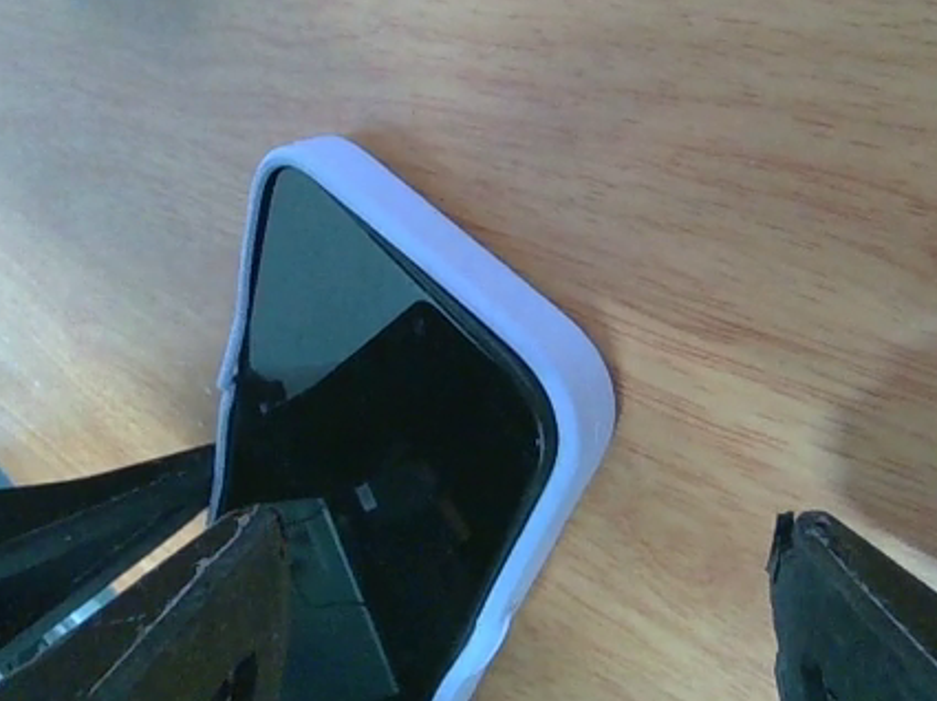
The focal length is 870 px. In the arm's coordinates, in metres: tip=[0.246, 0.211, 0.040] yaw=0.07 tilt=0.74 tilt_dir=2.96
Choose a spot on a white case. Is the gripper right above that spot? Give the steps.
White case: at (552, 344)
Going straight down, the gripper lands at: (685, 447)
Error right in the picture ≈ -0.017 m
Error up in the picture ≈ 0.013 m
Picture right, in the arm's axes = (cos(yaw), sin(yaw)) = (cos(0.07), sin(0.07)) = (0.998, 0.070)
Picture up, in the arm's axes = (-sin(yaw), cos(yaw)) = (-0.070, 0.998)
Move = error right × picture right + error up × picture up = -0.017 × (0.998, 0.070) + 0.013 × (-0.070, 0.998) = (-0.018, 0.012) m
New position = tip + move = (0.246, 0.211) + (-0.018, 0.012) = (0.228, 0.223) m
Length of the move = √((-0.018)² + 0.012²) = 0.022 m
Lined up (within 0.02 m)? 0.022 ≥ 0.02, so no
